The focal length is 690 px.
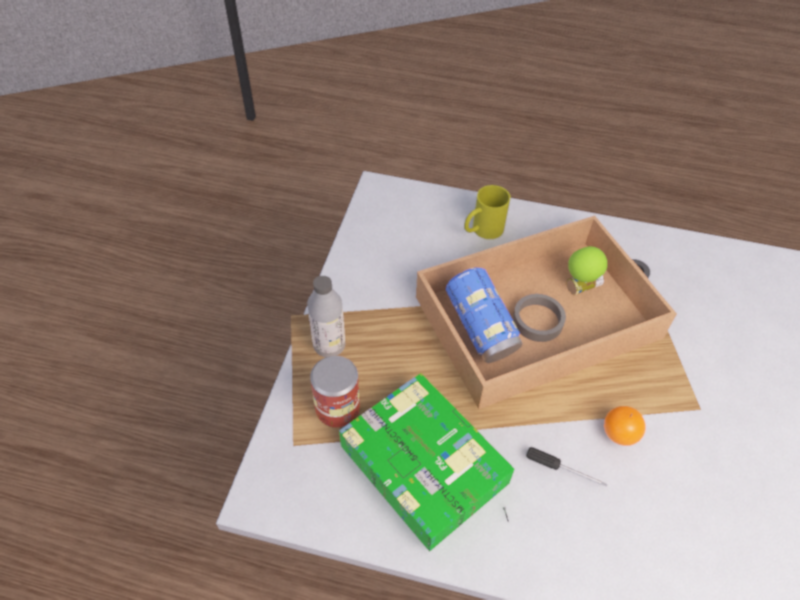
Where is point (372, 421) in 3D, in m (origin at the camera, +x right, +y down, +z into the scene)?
(-0.043, 0.190, 1.081)

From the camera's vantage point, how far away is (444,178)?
2665 mm

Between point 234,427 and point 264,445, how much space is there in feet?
3.042

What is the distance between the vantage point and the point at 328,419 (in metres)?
1.114

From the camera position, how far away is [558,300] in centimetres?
130.7

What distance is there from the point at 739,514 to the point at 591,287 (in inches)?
18.05

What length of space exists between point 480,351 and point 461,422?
0.451 ft

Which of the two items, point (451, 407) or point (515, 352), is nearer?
point (451, 407)

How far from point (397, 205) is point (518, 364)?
0.451m

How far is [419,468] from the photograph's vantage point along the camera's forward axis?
3.395 ft

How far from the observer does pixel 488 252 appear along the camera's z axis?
4.207 ft

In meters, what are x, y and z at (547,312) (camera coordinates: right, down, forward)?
(0.275, 0.023, 1.289)

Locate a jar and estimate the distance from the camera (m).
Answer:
(484, 315), 1.153 m

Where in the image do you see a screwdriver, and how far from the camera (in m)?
[554,463], 1.086 m

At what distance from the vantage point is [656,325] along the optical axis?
1.203 m

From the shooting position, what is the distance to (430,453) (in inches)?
41.34

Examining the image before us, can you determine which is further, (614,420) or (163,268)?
(163,268)

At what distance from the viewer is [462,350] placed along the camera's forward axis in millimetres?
1148

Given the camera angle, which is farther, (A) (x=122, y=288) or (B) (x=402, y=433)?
(A) (x=122, y=288)
